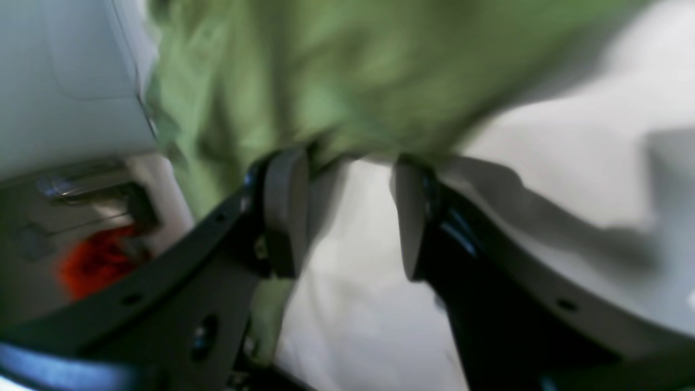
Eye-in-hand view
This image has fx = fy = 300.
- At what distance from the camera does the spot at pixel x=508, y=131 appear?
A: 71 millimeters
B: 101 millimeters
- B
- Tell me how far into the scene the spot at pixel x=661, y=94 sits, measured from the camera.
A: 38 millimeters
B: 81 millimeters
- B
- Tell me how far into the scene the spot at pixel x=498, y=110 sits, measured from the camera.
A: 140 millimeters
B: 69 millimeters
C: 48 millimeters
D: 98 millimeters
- D
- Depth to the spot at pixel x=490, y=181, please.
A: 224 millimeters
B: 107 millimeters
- B
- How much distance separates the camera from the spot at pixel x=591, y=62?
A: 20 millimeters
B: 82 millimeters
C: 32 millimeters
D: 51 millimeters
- B
